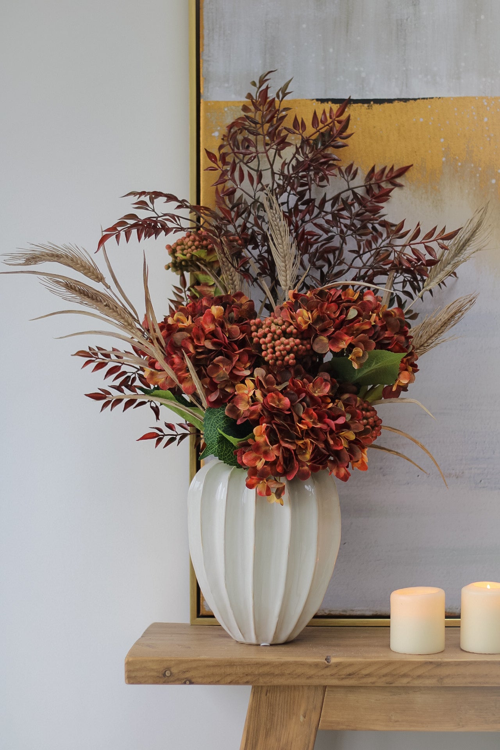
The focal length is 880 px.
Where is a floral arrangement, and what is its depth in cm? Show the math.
Location: (272, 302)
Opposite edges: (103, 407), (486, 212)
Span in pixels = sqrt((486 - 103)^2 + (407 - 212)^2) = 430 px
Actual span ≈ 61.3 cm
Distance = focal length * actual span / span in pixels = 880 * 61.3 / 430 = 125.5 cm
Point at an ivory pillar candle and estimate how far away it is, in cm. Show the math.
Location: (417, 620)
Opposite edges: (416, 653), (419, 586)
Span in pixels = sqrt((419 - 416)^2 + (653 - 586)^2) = 67 px
Actual span ≈ 9.5 cm
Distance = focal length * actual span / span in pixels = 880 * 9.5 / 67 = 124.8 cm
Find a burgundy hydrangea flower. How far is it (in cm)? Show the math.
Location: (334, 332)
Opposite edges: (250, 325), (411, 337)
Span in pixels = sqrt((411 - 250)^2 + (337 - 325)^2) = 161 px
Actual span ≈ 21.0 cm
Distance = focal length * actual span / span in pixels = 880 * 21.0 / 161 = 114.8 cm
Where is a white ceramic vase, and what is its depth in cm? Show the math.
Location: (262, 551)
Opposite edges: (241, 468), (285, 641)
Span in pixels = sqrt((285 - 241)^2 + (641 - 468)^2) = 179 px
Actual span ≈ 24.6 cm
Distance = focal length * actual span / span in pixels = 880 * 24.6 / 179 = 120.9 cm
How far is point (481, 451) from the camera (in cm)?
145.2
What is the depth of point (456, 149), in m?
1.470
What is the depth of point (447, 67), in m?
1.476
